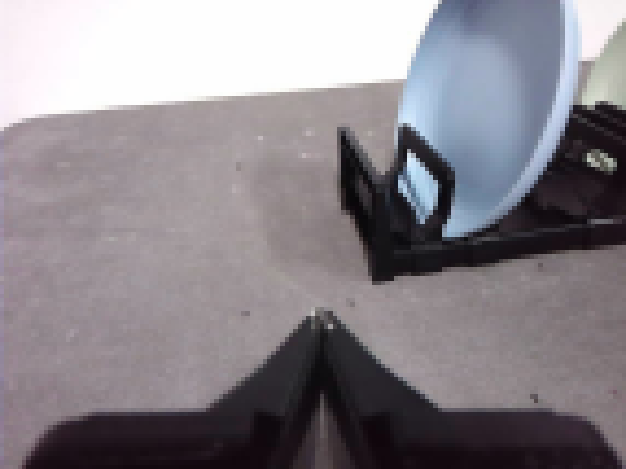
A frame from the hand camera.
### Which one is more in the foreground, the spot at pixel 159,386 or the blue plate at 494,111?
spot at pixel 159,386

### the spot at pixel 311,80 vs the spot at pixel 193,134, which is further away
spot at pixel 311,80

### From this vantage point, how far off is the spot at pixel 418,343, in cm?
27

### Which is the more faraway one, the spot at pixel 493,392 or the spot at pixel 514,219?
spot at pixel 514,219

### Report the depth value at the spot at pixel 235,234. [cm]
38

